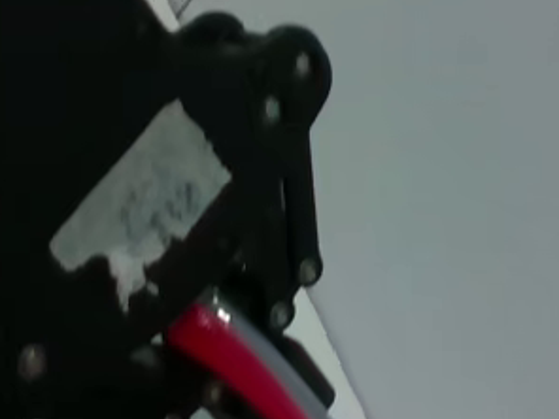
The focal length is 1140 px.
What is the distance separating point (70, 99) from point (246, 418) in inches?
2.51

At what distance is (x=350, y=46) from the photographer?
471mm

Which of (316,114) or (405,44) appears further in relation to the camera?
(405,44)

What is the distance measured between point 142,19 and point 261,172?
32 millimetres

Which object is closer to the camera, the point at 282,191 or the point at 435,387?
the point at 282,191

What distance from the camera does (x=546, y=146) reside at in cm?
40.3

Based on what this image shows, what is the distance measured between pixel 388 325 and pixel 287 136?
29.8 cm

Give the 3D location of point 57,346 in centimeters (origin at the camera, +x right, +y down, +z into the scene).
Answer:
(-3.1, 1.9, 16.0)

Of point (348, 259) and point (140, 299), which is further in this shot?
point (348, 259)

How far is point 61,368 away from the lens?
0.161 metres

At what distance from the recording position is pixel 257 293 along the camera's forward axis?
0.182m

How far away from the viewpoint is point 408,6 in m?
0.446

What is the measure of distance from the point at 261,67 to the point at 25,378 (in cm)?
5.5

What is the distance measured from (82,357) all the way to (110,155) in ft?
0.097

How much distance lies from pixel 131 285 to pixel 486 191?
0.277m

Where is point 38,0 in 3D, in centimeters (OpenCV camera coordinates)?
(-3.1, -2.7, 14.4)

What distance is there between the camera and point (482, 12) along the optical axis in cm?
42.1

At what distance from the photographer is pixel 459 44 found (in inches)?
16.88

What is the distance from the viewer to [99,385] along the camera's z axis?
6.53 inches

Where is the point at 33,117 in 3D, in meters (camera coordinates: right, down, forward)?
(-0.032, -0.012, 0.148)

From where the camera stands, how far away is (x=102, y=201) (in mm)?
157
